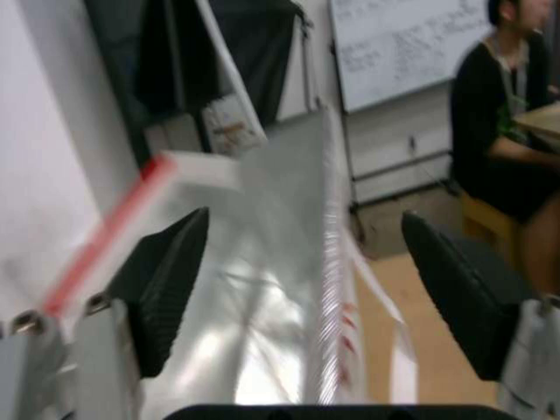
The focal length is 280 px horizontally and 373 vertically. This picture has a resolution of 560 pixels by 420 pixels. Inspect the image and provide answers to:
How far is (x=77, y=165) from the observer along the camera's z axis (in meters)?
0.738

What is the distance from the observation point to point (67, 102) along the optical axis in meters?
0.723

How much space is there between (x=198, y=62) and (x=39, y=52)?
48.3cm

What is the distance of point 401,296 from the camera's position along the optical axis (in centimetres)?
61.0

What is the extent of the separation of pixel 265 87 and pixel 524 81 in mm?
1247

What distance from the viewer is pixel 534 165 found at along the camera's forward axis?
50.86 inches

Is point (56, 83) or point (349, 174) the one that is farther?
point (349, 174)

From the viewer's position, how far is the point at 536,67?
4.357 ft

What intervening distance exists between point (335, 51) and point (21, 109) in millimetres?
2104

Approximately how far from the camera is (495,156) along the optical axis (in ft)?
4.596

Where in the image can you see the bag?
(274, 291)

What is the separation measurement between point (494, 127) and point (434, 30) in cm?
111.7

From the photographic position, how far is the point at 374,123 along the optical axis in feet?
8.892

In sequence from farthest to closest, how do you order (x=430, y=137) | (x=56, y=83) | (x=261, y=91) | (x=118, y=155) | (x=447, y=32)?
(x=430, y=137) > (x=447, y=32) > (x=261, y=91) > (x=118, y=155) > (x=56, y=83)

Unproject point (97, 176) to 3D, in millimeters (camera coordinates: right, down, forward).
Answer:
(-518, -71, 783)

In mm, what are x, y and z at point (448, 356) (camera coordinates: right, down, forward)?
(278, 184, 466)

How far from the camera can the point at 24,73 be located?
0.677 m

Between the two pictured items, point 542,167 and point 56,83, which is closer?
point 56,83
